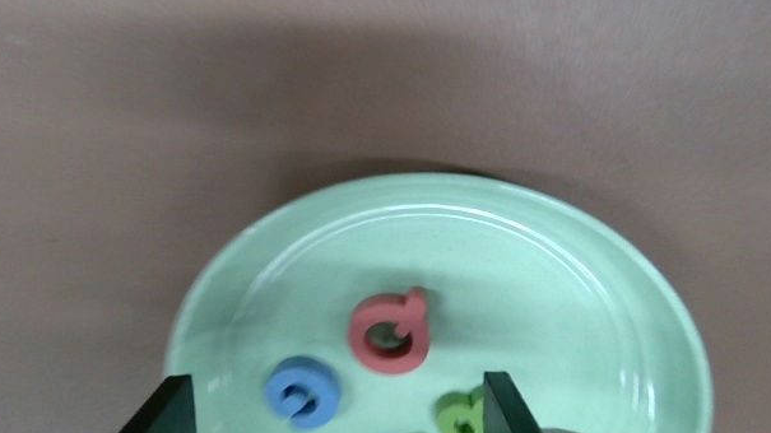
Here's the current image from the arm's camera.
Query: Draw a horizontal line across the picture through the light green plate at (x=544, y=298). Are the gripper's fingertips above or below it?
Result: Below.
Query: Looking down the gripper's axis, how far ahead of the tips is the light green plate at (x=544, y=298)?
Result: 24 mm.
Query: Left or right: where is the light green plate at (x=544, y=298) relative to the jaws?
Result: Right.
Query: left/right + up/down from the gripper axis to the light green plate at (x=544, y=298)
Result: 77 mm right, 20 mm up.
